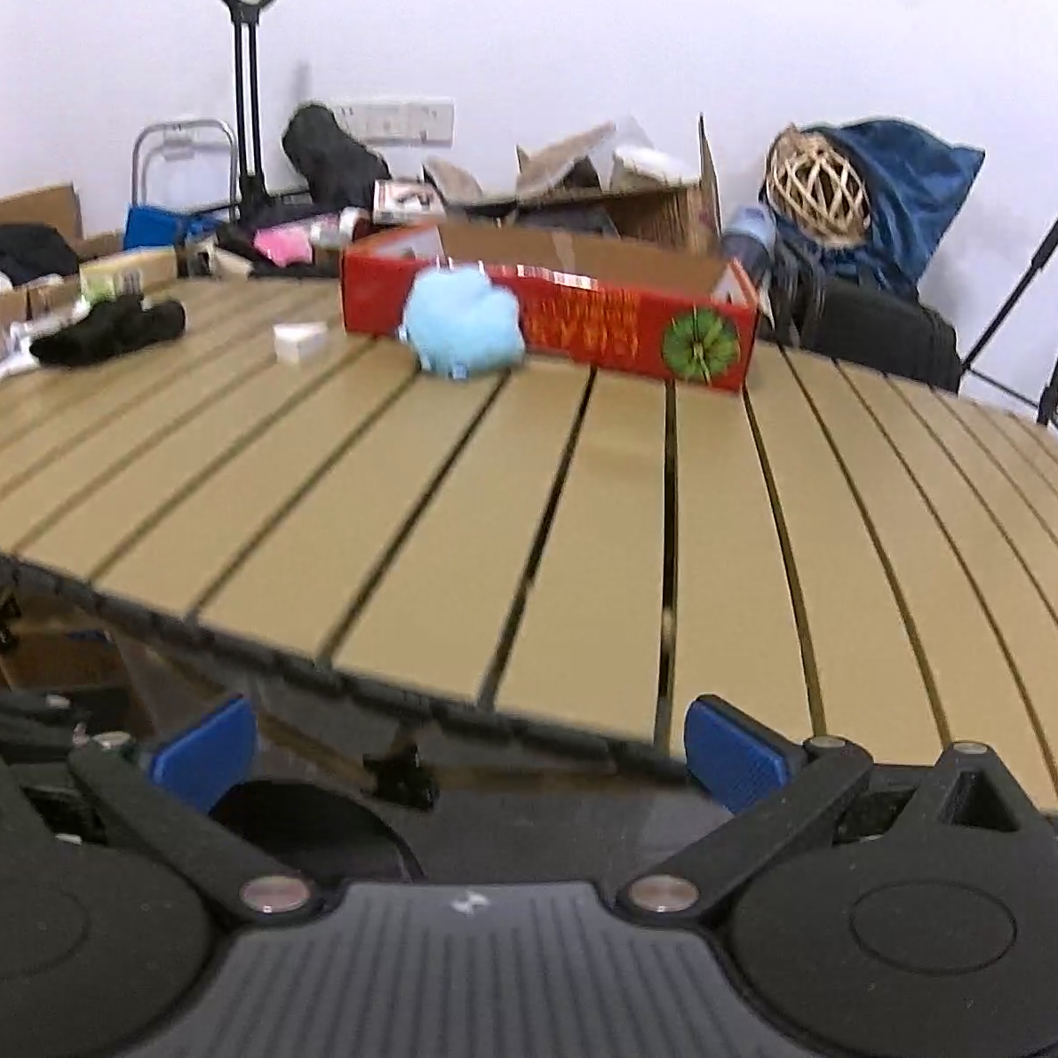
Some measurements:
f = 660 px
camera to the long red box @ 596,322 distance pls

46.6 centimeters

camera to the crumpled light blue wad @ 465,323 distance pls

44.1 centimeters

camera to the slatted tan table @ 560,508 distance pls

31.9 centimeters

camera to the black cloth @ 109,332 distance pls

47.9 centimeters

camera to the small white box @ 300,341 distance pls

47.0 centimeters

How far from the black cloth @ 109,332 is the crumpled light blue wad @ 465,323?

30.6 centimeters

